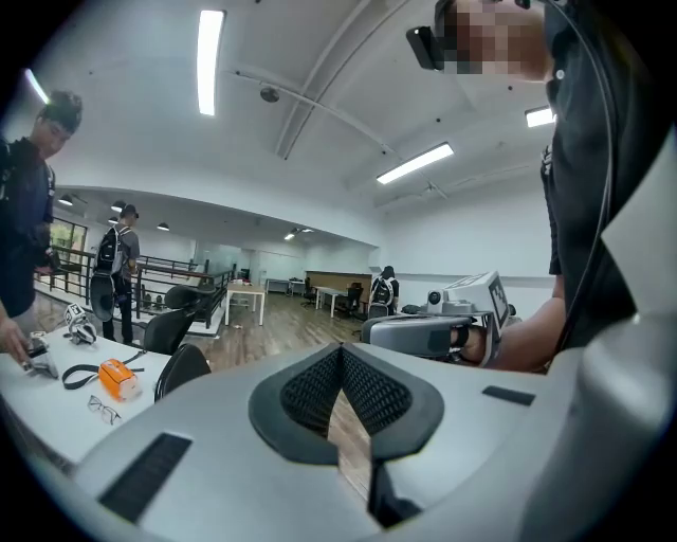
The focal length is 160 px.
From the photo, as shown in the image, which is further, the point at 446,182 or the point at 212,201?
the point at 446,182

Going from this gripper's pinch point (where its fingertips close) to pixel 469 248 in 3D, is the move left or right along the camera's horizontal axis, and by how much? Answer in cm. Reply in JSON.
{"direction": "right", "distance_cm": 238.5}

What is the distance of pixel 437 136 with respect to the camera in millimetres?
1745

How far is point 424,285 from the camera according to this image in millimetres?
3174

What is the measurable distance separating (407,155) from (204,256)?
24.936 feet

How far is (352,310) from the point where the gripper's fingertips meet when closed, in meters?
4.758

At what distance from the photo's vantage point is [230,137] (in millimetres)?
2136

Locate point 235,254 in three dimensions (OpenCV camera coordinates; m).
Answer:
(-4.348, -0.479, 6.048)

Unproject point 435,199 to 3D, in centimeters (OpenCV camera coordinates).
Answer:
(209.2, -143.3, 298.0)

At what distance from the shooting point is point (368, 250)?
4.632m

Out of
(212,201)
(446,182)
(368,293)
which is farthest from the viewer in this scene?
(368,293)

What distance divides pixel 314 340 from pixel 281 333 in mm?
681

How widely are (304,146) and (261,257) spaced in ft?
15.738

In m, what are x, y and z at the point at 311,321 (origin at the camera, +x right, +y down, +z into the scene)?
(-0.714, 1.484, 4.093)

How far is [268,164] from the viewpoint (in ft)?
8.584

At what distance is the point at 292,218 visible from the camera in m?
2.921

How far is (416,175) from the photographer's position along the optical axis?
2.663m

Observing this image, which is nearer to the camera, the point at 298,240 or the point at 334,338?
the point at 334,338

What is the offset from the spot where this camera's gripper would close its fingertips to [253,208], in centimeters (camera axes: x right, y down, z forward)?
(-149.9, -107.3, 240.8)

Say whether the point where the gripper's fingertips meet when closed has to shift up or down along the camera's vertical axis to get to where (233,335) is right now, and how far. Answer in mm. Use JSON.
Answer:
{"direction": "down", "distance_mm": 1171}

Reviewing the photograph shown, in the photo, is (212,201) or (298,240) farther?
(298,240)

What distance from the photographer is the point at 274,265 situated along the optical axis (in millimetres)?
6381

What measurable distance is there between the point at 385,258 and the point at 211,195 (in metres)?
4.001

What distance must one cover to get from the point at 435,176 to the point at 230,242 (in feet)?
21.721

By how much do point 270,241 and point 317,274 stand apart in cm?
250.4

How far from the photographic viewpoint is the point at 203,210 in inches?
186.55

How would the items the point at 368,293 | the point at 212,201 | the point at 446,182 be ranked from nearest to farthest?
the point at 212,201, the point at 446,182, the point at 368,293
